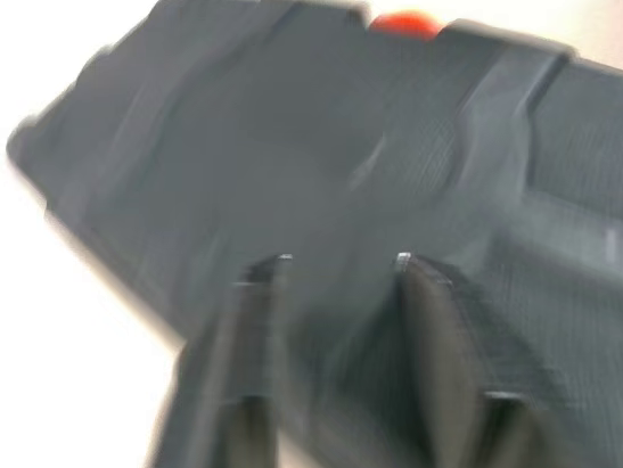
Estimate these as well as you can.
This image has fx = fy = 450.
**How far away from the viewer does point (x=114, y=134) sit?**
Approx. 20.9 cm.

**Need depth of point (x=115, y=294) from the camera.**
Approx. 15.4 cm.

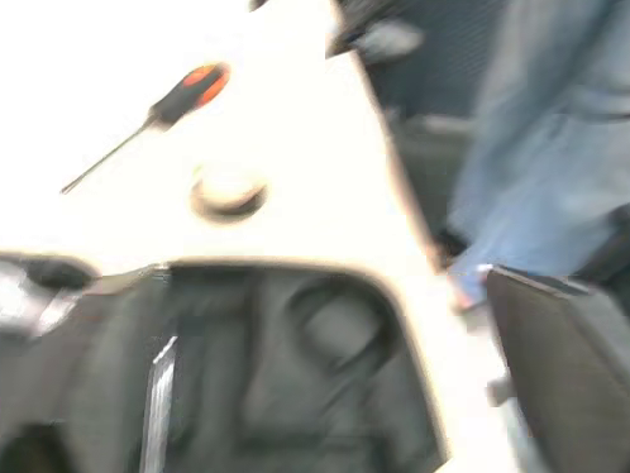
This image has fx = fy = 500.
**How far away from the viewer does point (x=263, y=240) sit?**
Approx. 30.7 cm.

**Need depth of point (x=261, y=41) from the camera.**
Approx. 45.4 cm.

